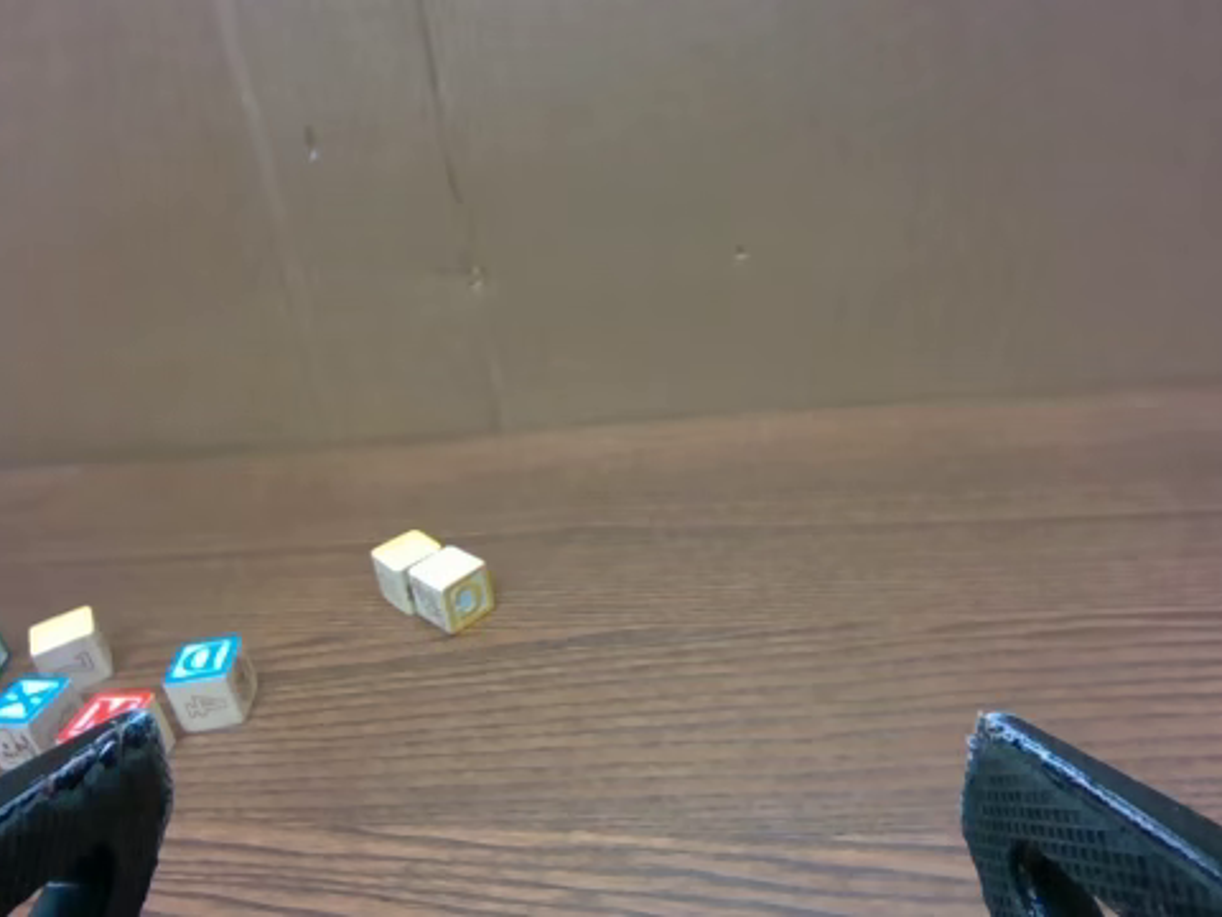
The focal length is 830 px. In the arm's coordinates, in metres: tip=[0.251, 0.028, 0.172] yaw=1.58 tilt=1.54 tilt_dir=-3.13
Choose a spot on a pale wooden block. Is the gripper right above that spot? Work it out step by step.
Pale wooden block: pixel (451, 587)
Spot straight below the gripper: below the picture
Error right in the picture ~ -0.080 m
Error up in the picture ~ 0.279 m
Picture right, in the arm's axes = (cos(yaw), sin(yaw)) = (cos(1.58), sin(1.58)) = (-0.009, 1.000)
Picture up, in the arm's axes = (-sin(yaw), cos(yaw)) = (-1.000, -0.009)
Move = error right * picture right + error up * picture up = -0.080 * (-0.009, 1.000) + 0.279 * (-1.000, -0.009) = (-0.278, -0.083) m
Goal = tip + move = (0.251, 0.028) + (-0.278, -0.083) = (-0.027, -0.055) m
Distance to move = sqrt((-0.278)**2 + (-0.083)**2) = 0.290 m
Lined up (within 0.02 m)? 0.290 >= 0.02, so no
